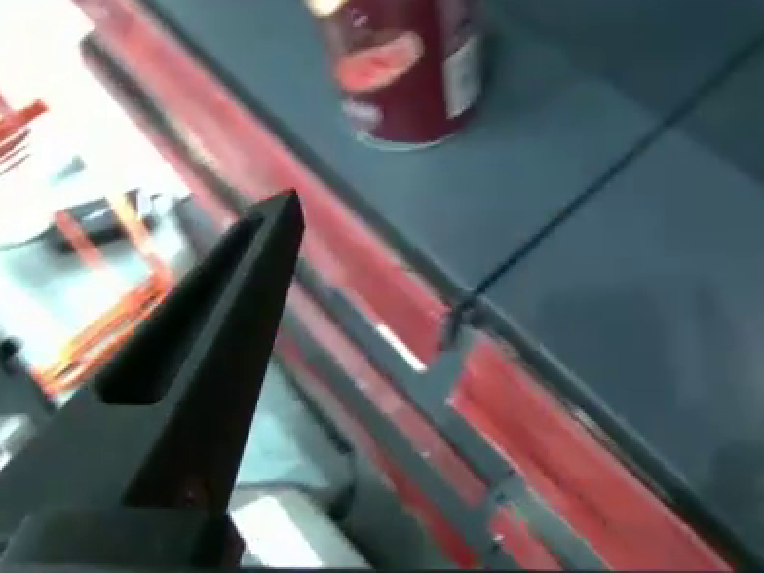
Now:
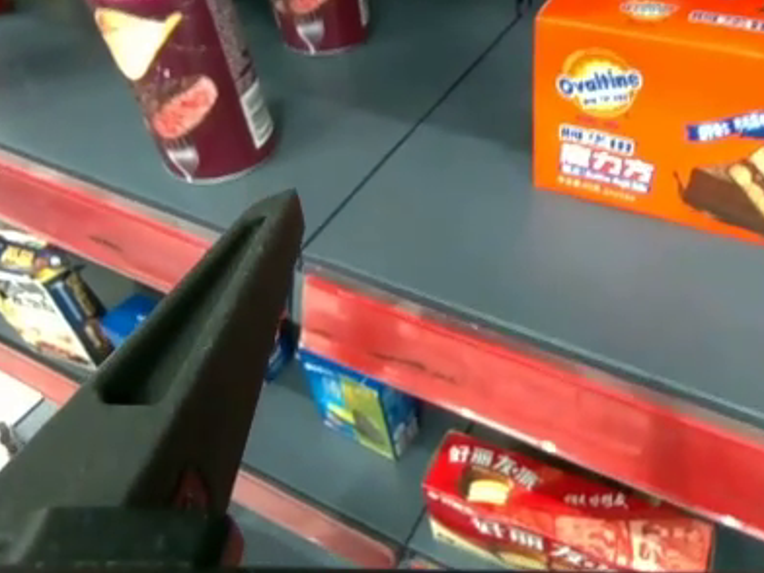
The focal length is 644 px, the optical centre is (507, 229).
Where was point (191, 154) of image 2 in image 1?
[373, 113]
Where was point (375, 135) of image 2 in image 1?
[607, 126]
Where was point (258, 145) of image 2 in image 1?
[453, 115]
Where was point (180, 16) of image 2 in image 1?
out of view
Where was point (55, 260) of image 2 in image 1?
hidden
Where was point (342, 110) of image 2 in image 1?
[569, 73]
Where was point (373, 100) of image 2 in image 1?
[612, 67]
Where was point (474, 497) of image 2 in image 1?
hidden
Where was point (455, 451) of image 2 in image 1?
hidden
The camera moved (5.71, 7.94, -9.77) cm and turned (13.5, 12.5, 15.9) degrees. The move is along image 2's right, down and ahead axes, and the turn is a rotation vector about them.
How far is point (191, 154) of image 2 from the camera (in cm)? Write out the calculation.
In image 1: (373, 113)
Lens distortion: small
With the camera's turn undone = (373, 113) rotated by (-13.5, -12.5, -15.9) degrees = (212, 326)
Shift in y = 326 - 154 = 172 px
Pixels from centre = 326 - 229 = 97 px
Depth = (focal length × move down - pixels from centre × move ahead) / shift = (644 × 7.94 - 97 × (-9.77)) / 172 = (5113.36 - (-947.69)) / 172 = 6061.05 / 172 = 35.2 cm
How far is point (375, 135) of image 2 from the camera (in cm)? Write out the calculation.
In image 1: (607, 126)
Lens distortion: small
With the camera's turn undone = (607, 126) rotated by (-13.5, -12.5, -15.9) degrees = (456, 274)
Shift in y = 274 - 135 = 139 px
Pixels from centre = 274 - 229 = 45 px
Depth = (focal length × move down - pixels from centre × move ahead) / shift = (644 × 7.94 - 45 × (-9.77)) / 139 = (5113.36 - (-439.65)) / 139 = 5553.01 / 139 = 39.9 cm
